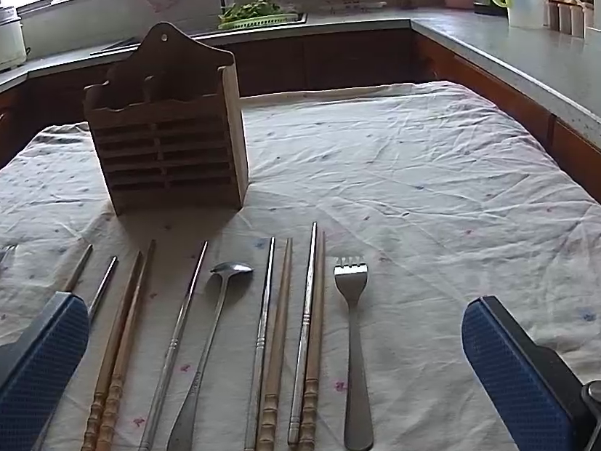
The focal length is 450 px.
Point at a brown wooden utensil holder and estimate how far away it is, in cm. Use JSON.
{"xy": [164, 119], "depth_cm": 41.6}
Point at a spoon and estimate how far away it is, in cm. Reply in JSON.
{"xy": [184, 425], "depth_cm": 21.6}
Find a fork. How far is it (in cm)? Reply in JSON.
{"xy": [350, 273], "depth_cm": 30.8}
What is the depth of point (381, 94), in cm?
73.9
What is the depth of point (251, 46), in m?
1.445
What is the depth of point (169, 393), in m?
0.238
